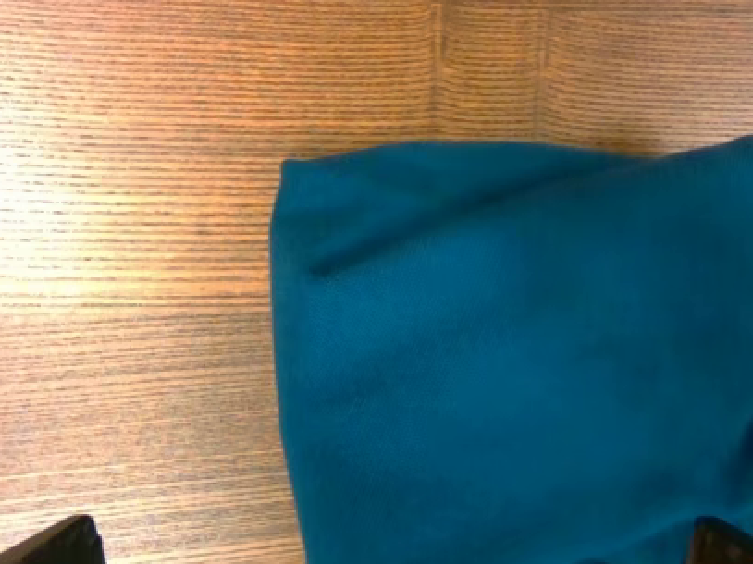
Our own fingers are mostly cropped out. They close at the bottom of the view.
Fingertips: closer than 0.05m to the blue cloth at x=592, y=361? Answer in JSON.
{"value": false}
